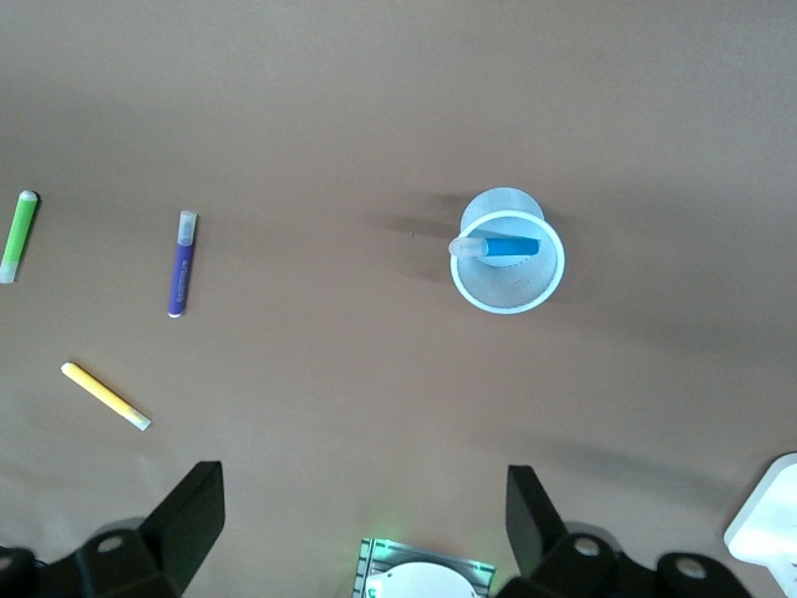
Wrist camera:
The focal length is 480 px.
Q1. How far does the blue marker at (x=183, y=254) sit from the gripper fingertips? (Unit: inches) Number only.
A1. 17.4

